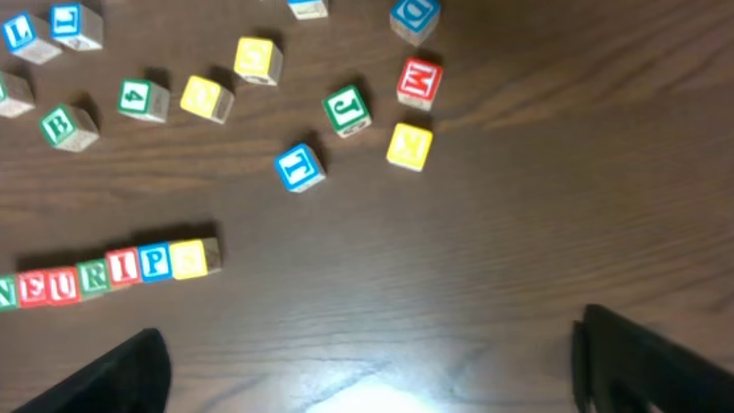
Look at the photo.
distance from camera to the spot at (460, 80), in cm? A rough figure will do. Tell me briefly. 37 centimeters.
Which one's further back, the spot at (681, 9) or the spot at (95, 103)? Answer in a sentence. That's the spot at (95, 103).
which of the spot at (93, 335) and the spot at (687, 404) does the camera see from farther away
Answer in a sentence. The spot at (93, 335) is further away.
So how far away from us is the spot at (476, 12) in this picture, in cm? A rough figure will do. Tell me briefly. 37 centimeters, roughly.
